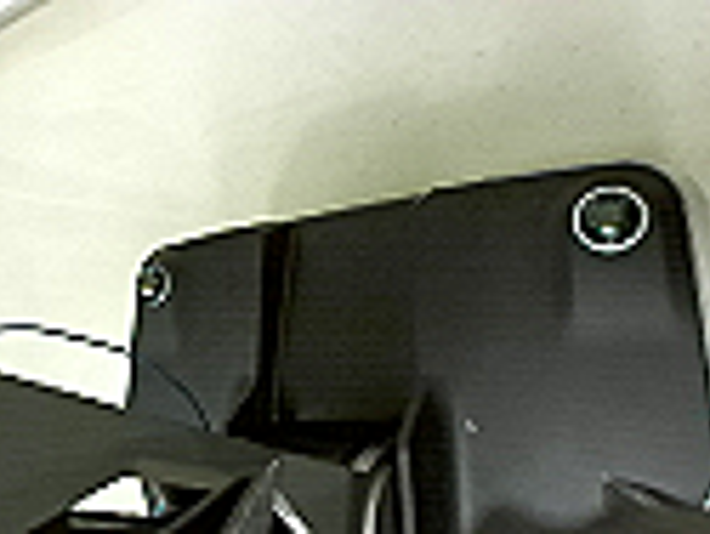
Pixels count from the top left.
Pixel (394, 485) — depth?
Approx. 16.2 inches
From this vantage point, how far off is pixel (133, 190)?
Approx. 44.5 inches
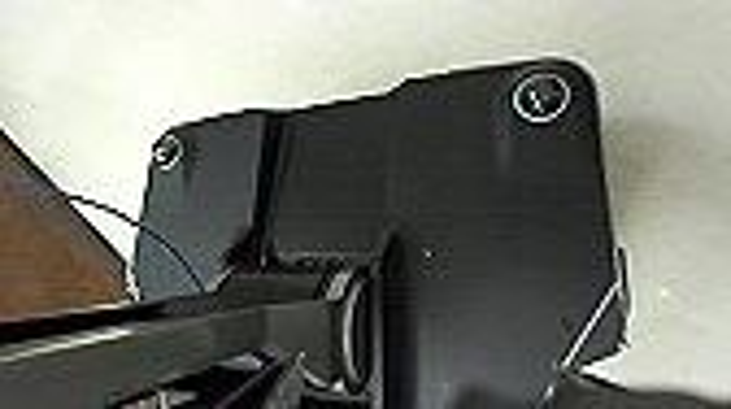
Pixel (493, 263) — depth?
Approx. 16.1 inches
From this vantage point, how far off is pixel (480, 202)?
Approx. 16.7 inches
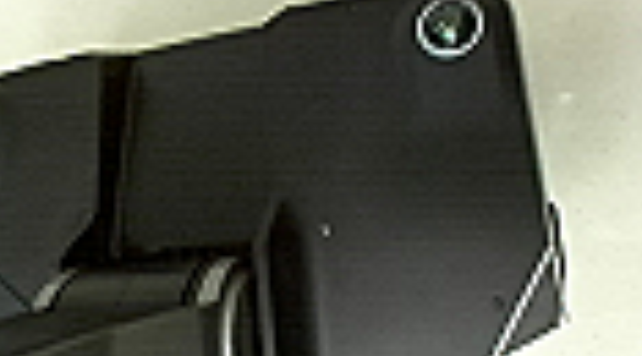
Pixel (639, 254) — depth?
Approx. 24.5 inches
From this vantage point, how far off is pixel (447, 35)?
Approx. 16.6 inches
